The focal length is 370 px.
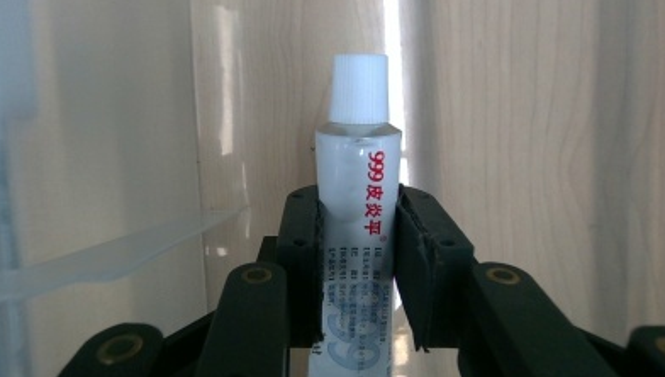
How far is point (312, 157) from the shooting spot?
0.492ft

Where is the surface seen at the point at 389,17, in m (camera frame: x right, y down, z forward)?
(0.023, -0.068, 0.148)

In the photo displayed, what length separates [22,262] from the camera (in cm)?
14.5

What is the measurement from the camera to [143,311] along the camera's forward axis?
0.150 meters

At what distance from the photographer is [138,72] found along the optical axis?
0.474 ft

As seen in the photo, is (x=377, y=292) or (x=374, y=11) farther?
(x=374, y=11)

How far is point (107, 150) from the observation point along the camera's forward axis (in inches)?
5.72

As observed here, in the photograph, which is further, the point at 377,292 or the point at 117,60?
the point at 117,60

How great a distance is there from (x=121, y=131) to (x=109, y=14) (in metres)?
0.046

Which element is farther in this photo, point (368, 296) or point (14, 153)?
point (14, 153)

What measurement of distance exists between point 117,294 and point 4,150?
72 millimetres

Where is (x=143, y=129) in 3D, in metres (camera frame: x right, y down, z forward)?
(-0.076, -0.023, 0.146)

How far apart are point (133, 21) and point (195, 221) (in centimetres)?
8.3

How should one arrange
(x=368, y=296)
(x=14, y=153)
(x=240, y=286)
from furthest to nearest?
1. (x=14, y=153)
2. (x=368, y=296)
3. (x=240, y=286)

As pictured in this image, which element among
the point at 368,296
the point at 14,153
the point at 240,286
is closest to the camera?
the point at 240,286

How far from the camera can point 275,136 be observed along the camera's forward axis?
0.149 metres

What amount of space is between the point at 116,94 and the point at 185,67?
0.030 metres

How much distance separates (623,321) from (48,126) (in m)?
0.251

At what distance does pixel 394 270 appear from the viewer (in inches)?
3.80

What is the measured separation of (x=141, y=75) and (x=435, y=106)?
11.8 centimetres

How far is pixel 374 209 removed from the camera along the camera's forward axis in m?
0.089

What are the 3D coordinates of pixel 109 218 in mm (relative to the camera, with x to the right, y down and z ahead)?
(-90, 12, 147)

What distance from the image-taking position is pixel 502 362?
0.056 meters
